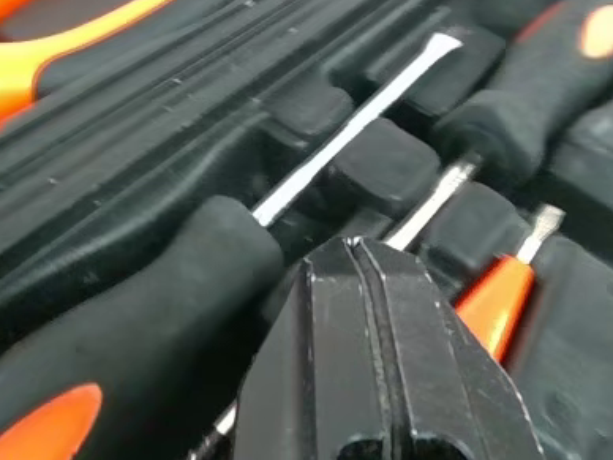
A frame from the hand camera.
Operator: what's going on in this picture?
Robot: a dark gripper is over a black molded tray holding screwdrivers and other tools with black and orange parts.
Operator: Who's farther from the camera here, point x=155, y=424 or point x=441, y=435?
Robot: point x=155, y=424
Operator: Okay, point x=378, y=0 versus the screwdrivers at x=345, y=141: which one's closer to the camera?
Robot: screwdrivers at x=345, y=141
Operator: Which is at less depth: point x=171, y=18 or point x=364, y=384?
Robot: point x=364, y=384
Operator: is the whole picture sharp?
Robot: no, it's rather soft and parts of it are blurry.
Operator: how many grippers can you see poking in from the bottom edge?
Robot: there's one gripper at the bottom.
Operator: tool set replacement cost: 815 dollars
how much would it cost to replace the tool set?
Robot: it would cost 815 dollars.
